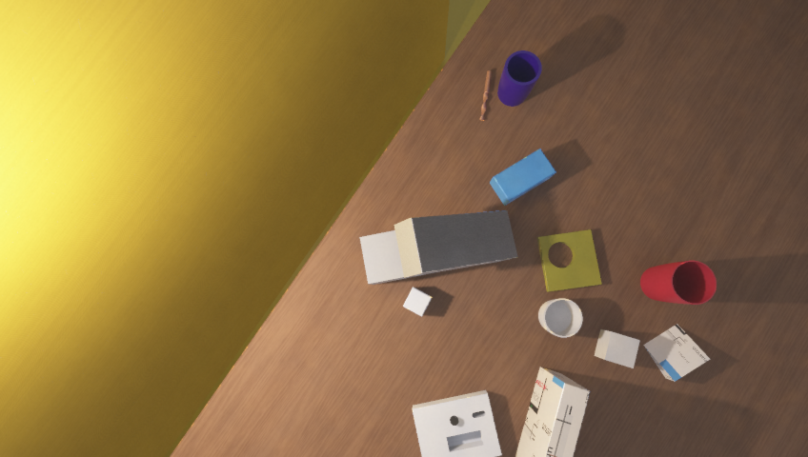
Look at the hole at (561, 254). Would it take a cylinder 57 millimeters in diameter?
No
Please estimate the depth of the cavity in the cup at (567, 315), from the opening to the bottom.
32 millimeters
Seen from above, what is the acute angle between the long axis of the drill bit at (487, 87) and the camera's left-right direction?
80°
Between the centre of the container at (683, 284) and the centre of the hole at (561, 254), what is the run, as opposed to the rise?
133 millimeters
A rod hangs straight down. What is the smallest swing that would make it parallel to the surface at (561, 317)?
90°
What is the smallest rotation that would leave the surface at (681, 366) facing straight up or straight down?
24°
